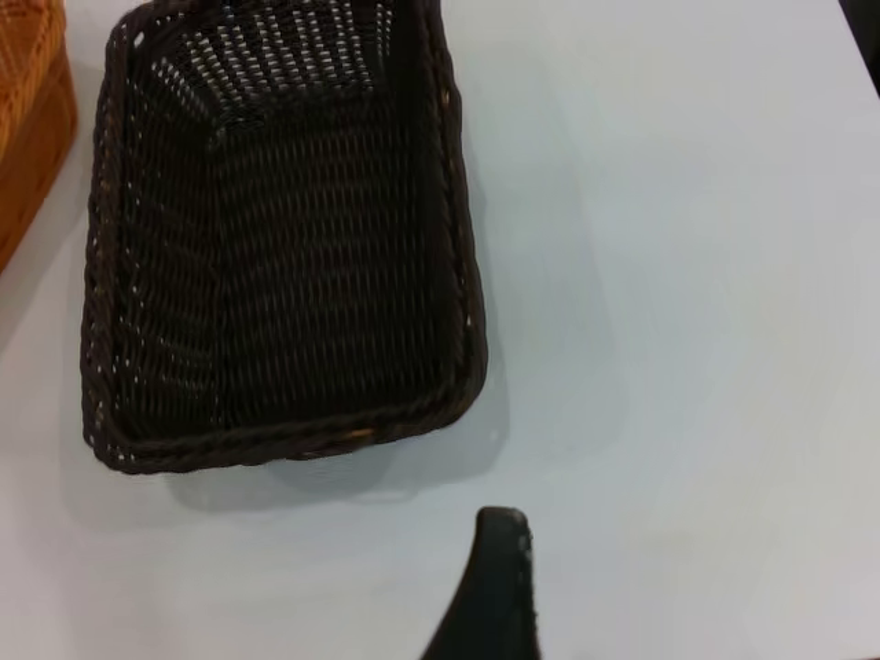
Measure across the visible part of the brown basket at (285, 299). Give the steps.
Actual span ~ 20.7 cm
Opposite edges: (89, 239), (469, 224)
Span in the image = sqrt((469 - 89)**2 + (239 - 224)**2) = 380 px
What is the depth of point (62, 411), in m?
0.519
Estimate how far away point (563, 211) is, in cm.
53.7
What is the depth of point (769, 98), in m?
0.553
